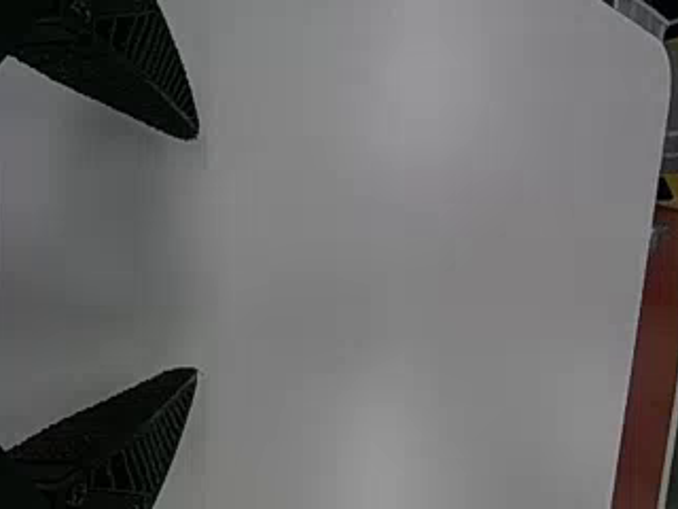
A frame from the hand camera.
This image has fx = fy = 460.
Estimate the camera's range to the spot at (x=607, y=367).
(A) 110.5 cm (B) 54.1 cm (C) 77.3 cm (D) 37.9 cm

(D) 37.9 cm

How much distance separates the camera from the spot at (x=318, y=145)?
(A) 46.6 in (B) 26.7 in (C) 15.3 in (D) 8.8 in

(D) 8.8 in

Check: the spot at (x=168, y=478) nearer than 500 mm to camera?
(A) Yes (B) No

(A) Yes

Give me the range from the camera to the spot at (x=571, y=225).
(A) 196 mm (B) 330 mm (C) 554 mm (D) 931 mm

(B) 330 mm

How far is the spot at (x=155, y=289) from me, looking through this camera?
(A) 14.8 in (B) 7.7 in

(B) 7.7 in

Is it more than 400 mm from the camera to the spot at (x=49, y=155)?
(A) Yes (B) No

(B) No

